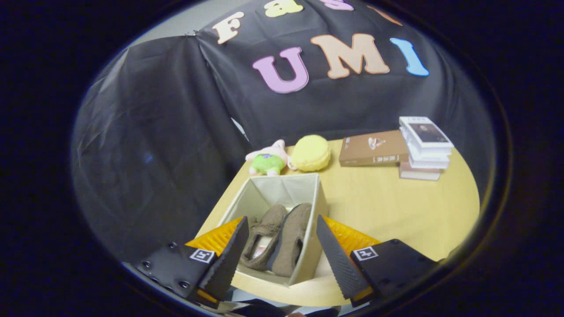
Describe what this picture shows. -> A gripper reaches toward a light box holding a pair of brown shoes on a wooden table, with a plush toy, a round yellow object and some books or boxes behind it, and colorful letters on a black cloth backdrop.
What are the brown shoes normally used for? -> Wearing on the feet
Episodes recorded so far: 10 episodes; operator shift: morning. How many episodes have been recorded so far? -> So far, 10 episodes have been recorded.
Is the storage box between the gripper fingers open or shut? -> Open
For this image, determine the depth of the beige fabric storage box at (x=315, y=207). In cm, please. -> The camera's distance to the beige fabric storage box at (x=315, y=207) comes out to 25.5 cm.
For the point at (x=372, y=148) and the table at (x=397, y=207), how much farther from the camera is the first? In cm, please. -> How much farther the point at (x=372, y=148) is than the table at (x=397, y=207) from the camera: 16.8 cm.
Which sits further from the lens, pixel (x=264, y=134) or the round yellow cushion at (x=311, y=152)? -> Ranking the round yellow cushion at (x=311, y=152) and pixel (x=264, y=134) by depth, the farther comes out as pixel (x=264, y=134).
